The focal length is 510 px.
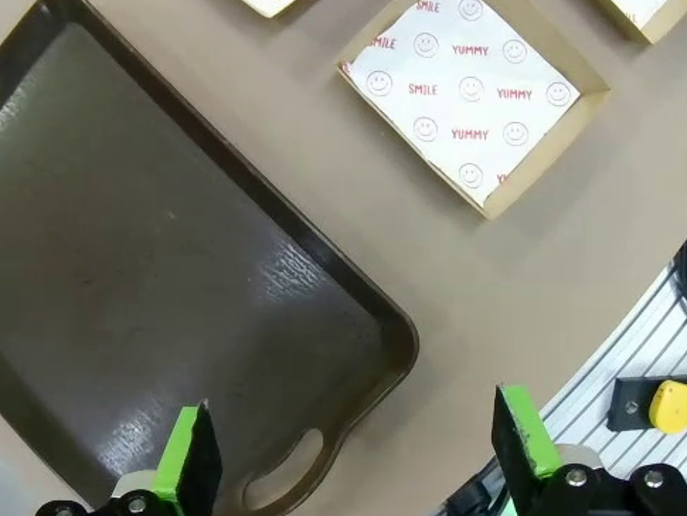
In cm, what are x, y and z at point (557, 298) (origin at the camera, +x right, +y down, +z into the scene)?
(15.4, 3.0, 34.7)

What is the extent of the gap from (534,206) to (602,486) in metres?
0.278

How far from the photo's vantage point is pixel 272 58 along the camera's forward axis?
33.6 cm

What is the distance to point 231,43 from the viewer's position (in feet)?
1.101

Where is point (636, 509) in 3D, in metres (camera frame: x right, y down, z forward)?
(0.058, 0.050, 0.081)

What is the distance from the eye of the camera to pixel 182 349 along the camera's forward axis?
35.0 centimetres

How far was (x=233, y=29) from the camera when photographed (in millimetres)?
335

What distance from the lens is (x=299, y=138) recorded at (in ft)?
1.116

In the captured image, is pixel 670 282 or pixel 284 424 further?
pixel 670 282

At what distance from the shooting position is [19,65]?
1.093ft

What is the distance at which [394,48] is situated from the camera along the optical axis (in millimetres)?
333

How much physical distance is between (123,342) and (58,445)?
0.114 m

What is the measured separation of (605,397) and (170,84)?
51.6 cm

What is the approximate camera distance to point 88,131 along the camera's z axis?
0.339 meters

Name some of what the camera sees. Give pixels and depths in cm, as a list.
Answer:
- brown tray (122,268): 34.6 cm

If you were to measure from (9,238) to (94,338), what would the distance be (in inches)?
4.24

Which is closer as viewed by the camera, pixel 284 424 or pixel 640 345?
pixel 284 424
